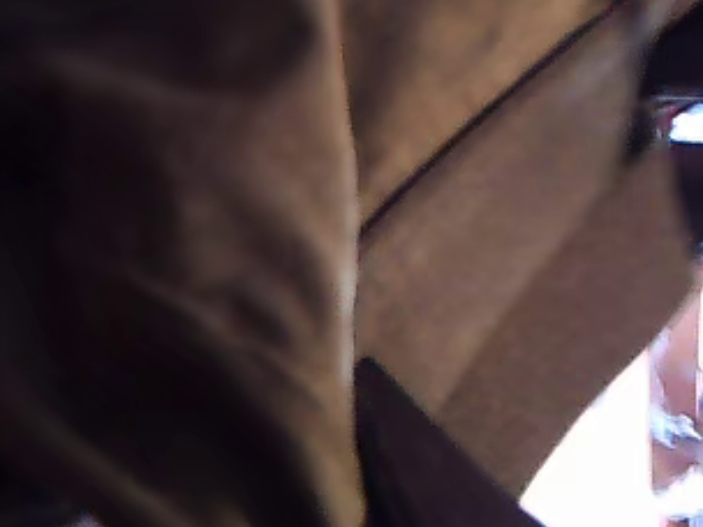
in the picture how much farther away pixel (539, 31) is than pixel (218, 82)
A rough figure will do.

Around 5 cm deeper.

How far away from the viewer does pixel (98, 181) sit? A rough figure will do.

Roughly 11 cm from the viewpoint.

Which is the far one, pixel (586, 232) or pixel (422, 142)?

The farther one is pixel (586, 232).

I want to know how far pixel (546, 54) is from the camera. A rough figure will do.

16 cm from the camera.

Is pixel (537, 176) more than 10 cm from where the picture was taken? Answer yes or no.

Yes.

